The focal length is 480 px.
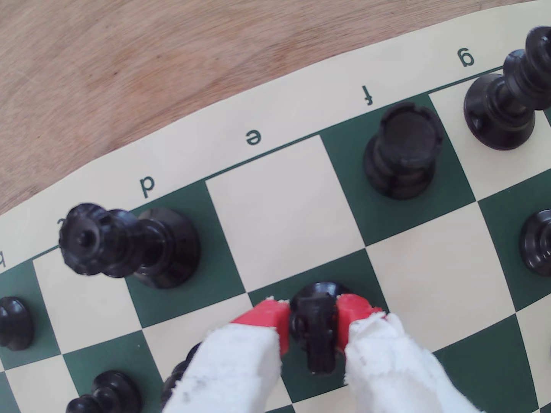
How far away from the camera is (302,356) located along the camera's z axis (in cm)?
13.5

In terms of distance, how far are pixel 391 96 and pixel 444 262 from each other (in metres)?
0.05

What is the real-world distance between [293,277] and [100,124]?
0.09m

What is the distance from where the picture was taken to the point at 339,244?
0.450 feet

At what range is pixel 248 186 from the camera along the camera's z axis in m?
0.14

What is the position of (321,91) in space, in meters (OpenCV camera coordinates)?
(0.014, -0.036, 0.143)

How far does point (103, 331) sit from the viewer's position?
0.477 feet

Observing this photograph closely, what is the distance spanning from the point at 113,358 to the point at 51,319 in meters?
0.03

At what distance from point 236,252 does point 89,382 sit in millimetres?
73

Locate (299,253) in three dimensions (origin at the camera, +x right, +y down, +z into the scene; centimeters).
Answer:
(0.7, 1.4, 13.9)

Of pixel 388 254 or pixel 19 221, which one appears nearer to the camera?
pixel 388 254

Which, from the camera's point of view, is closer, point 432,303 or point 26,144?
point 432,303

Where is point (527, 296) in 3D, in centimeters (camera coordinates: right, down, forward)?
(7.8, 2.8, 12.6)

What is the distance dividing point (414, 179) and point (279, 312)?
0.05m

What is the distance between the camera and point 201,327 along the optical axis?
0.461 ft

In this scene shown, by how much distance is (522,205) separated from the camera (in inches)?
5.12

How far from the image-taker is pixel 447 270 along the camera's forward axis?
131mm

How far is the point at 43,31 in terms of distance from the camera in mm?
166

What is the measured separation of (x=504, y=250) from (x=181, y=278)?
0.10 meters

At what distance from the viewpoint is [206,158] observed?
0.15 m

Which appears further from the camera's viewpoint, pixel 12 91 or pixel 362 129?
pixel 12 91
